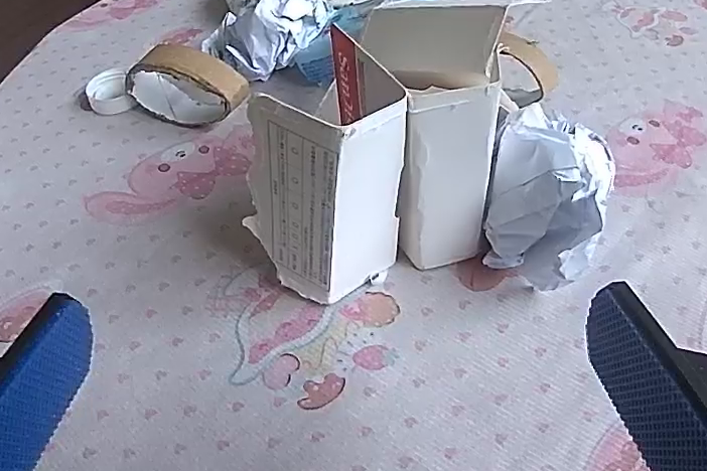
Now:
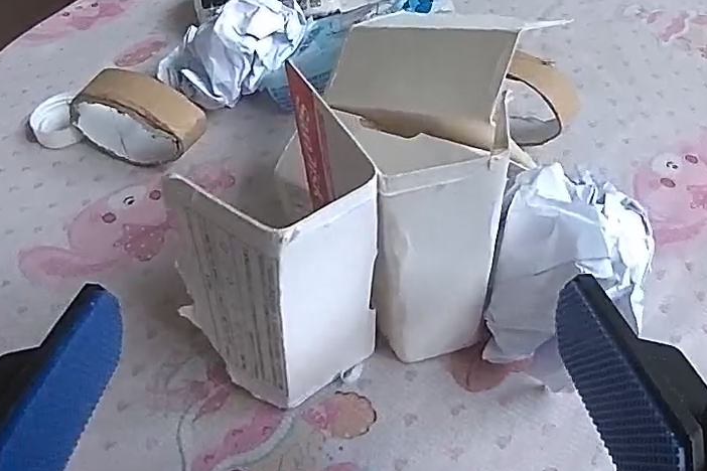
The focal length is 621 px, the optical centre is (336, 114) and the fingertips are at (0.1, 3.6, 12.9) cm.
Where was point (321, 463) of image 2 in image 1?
[356, 346]
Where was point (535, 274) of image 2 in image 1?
[521, 185]
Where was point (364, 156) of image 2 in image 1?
[395, 83]
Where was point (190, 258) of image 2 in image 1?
[262, 168]
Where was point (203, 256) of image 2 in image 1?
[275, 163]
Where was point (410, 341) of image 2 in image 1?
[425, 250]
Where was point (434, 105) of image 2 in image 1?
[440, 64]
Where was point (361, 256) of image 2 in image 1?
[392, 165]
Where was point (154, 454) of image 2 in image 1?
[216, 345]
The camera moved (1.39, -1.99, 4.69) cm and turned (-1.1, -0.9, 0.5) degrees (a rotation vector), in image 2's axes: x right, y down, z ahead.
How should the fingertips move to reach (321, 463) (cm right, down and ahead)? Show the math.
Match in image 1: (356, 346)
Lens distortion: too large to triangulate
Depth ≈ 14.0 cm
Right of the camera ≈ -0.4 cm
Down from the camera ≈ 8.9 cm
From the fingertips = (right, down, depth) - fingertips = (-0.4, 8.9, 14.0) - (0.1, 3.6, 12.9) = (-0.5, 5.3, 1.1) cm
Between the fingers? no
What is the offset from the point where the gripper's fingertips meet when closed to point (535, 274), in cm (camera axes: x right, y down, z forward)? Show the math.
Match in image 1: (521, 185)
Lens distortion: too large to triangulate
Depth ≈ 13.5 cm
Right of the camera ≈ 4.6 cm
Down from the camera ≈ 3.7 cm
From the fingertips = (right, down, depth) - fingertips = (4.6, 3.7, 13.5) - (0.1, 3.6, 12.9) = (4.5, 0.1, 0.6) cm
Between the fingers? maybe
